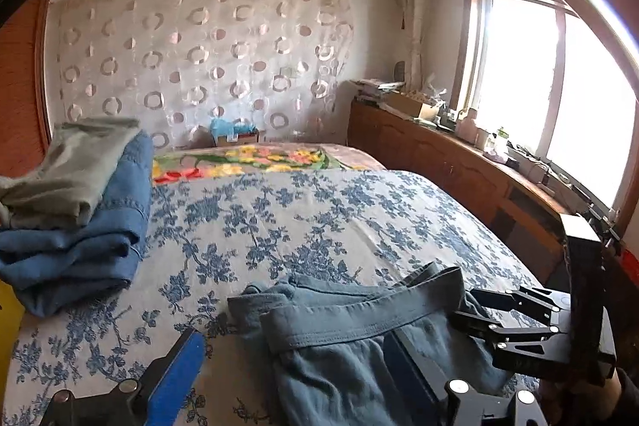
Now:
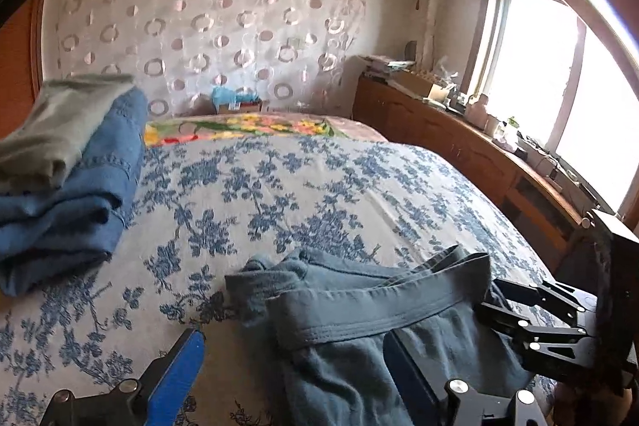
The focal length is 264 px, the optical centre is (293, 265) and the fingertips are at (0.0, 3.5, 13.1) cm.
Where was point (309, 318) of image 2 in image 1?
[292, 327]
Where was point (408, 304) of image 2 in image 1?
[383, 316]
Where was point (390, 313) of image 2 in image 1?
[365, 323]
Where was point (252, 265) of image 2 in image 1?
[249, 290]
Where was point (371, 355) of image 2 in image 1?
[346, 358]
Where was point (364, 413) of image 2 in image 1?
[341, 405]
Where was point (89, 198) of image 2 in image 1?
[111, 235]
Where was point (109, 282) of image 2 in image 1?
[130, 306]
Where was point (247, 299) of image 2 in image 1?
[245, 317]
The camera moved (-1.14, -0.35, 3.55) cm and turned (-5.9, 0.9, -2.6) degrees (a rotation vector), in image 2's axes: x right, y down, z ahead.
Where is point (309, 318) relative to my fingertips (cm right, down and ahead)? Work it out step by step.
Match in image 1: (292, 327)
Lens distortion: small
Corrected for the turn = (292, 327) rotated by (5.9, -0.9, 2.6) degrees = (286, 299)
Disparity in x = 286 − 309 = -23 px
Pixels from centre = 286 − 293 = -7 px
Depth = (focal length × move right − pixels from centre × move ahead) ÷ disparity = (264 × (-1.14) − (-7) × 3.55) ÷ (-23) = (-300.96 − (-24.85)) ÷ (-23) = -276.11 ÷ (-23) = 12.0 cm
Right of the camera = (x − centre x) × depth ÷ focal length = (309 − 293) × 12.0 ÷ 264 = 0.7 cm
Down from the camera = (y − centre y) × depth ÷ focal length = (318 − 265) × 12.0 ÷ 264 = 2.4 cm
Offset = (right, down, depth) − fingertips = (0.7, 2.4, 12.0) − (0.0, 3.5, 13.1) = (0.7, -1.1, -1.1) cm
Is that point where the fingertips would close? maybe
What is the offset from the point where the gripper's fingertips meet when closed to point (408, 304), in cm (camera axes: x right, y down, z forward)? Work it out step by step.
Match in image 1: (383, 316)
Lens distortion: too large to triangulate
Depth ≈ 15.6 cm
Right of the camera ≈ 7.4 cm
Down from the camera ≈ 2.5 cm
Offset = (right, down, depth) − fingertips = (7.4, 2.5, 15.6) − (0.0, 3.5, 13.1) = (7.4, -1.0, 2.5) cm
Is that point where the fingertips would close? no
